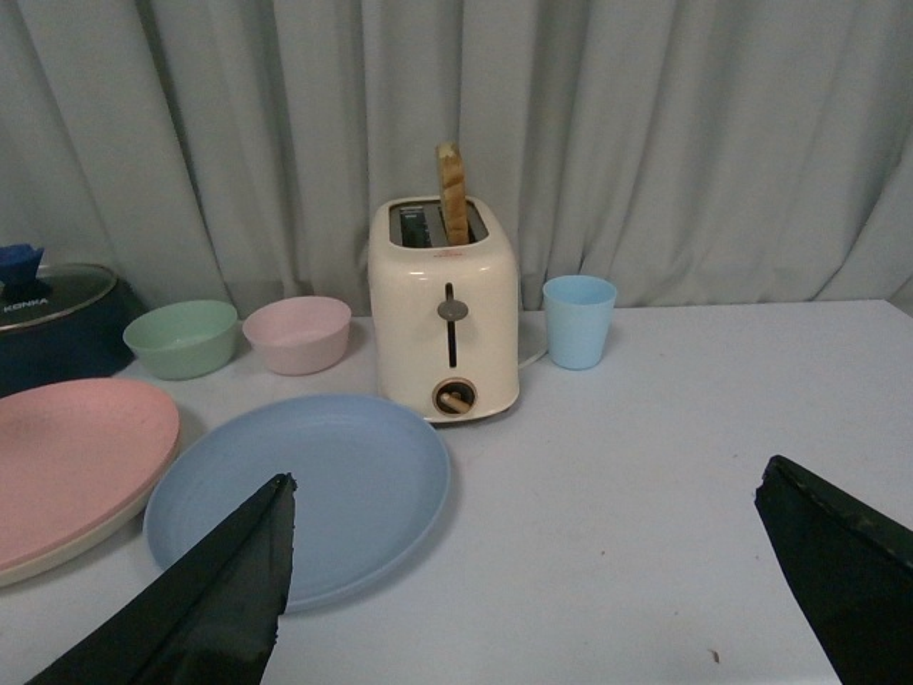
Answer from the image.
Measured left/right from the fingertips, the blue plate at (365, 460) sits 3.5 inches left.
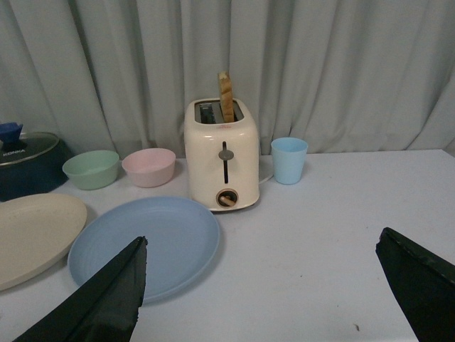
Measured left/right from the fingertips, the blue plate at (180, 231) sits 3.5 inches left.
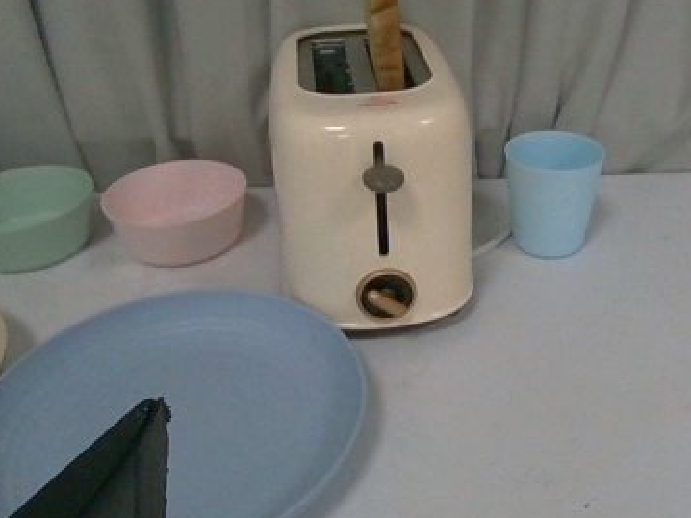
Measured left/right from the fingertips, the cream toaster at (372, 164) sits 0.7 inches left.
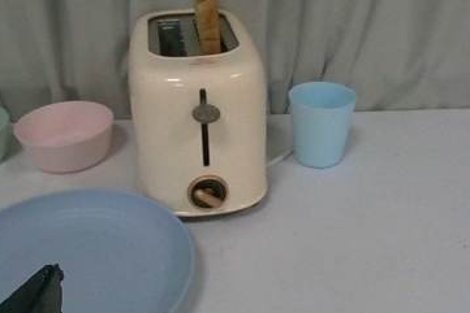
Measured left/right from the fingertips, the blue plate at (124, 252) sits 3.6 inches left.
